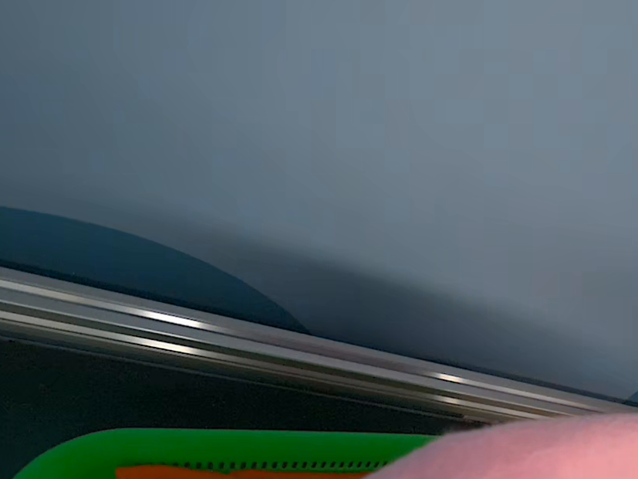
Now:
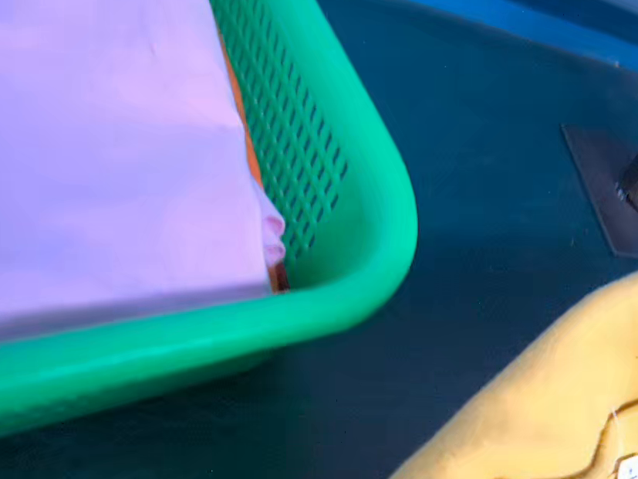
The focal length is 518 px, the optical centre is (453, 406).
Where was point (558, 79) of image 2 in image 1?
out of view
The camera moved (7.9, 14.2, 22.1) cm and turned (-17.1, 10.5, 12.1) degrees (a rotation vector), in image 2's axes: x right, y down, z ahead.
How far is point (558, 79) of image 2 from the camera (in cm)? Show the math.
Same point in image 1: out of view, so can't triangulate
Estimated depth ≈ 48.6 cm
